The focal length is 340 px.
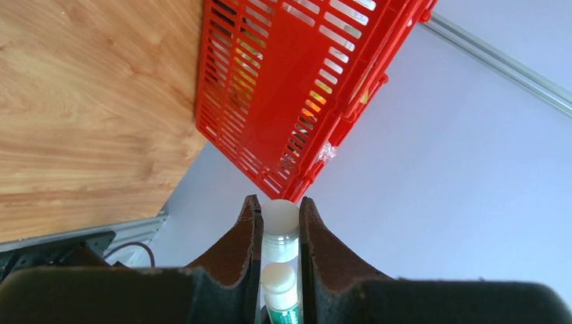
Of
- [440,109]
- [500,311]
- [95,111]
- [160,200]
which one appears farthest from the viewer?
[440,109]

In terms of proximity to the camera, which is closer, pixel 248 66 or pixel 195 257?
pixel 248 66

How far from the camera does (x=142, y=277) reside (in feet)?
0.11

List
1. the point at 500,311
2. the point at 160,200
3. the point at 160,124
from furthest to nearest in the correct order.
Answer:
the point at 160,200
the point at 160,124
the point at 500,311

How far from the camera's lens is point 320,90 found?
1.276ft

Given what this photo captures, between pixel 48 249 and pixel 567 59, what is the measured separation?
3.383 feet

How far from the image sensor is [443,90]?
772mm

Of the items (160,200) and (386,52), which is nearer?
(386,52)

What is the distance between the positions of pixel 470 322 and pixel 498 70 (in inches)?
35.00

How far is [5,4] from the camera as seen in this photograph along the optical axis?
0.24 metres

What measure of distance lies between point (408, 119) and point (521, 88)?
255mm

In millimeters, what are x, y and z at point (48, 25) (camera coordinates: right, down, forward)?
(-198, -114, 279)

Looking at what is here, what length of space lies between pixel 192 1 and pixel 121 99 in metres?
0.15

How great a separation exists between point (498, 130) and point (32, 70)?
83.2 centimetres

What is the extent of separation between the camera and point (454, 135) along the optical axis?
76.0 centimetres

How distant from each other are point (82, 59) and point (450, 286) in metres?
0.38

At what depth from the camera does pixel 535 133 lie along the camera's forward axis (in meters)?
0.74

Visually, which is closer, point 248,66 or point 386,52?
point 386,52

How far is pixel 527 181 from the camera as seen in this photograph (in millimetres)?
732

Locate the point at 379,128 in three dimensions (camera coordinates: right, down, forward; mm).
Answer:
(215, -77, 781)

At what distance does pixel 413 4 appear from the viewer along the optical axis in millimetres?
273

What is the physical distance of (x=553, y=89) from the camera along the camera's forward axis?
28.50 inches

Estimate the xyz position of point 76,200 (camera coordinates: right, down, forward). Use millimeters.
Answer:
(-287, 53, 460)
